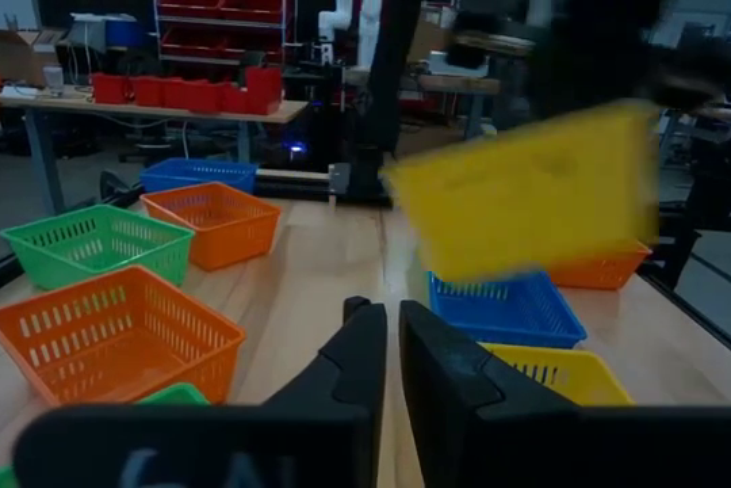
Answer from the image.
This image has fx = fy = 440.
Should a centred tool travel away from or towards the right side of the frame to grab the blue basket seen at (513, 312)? Towards.
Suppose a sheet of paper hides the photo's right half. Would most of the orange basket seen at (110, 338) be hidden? No.
